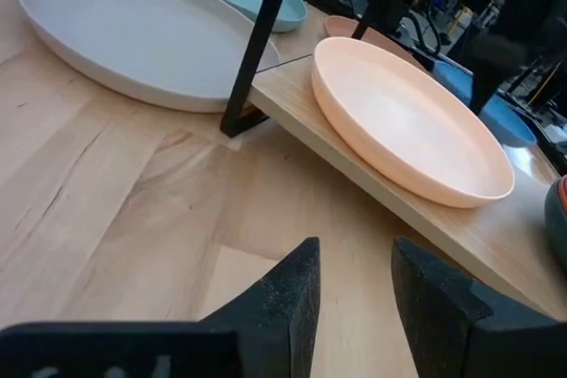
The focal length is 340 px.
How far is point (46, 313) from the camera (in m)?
0.123
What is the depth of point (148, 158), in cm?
19.1
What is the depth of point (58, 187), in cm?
15.5
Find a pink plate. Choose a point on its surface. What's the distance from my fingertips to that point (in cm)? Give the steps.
Where the fingertips would meet: pixel (360, 248), depth ≈ 10.9 cm
Pink plate: pixel (407, 126), depth ≈ 27.6 cm
Forward = object depth - fingertip depth = 27.6 - 10.9 = 16.7 cm
Right of the fingertips ≈ 5.4 cm
Down from the fingertips ≈ -7.1 cm
Straight-line distance = √(forward² + right² + down²) = √(16.7² + 5.4² + (-7.1)²) = 18.9 cm
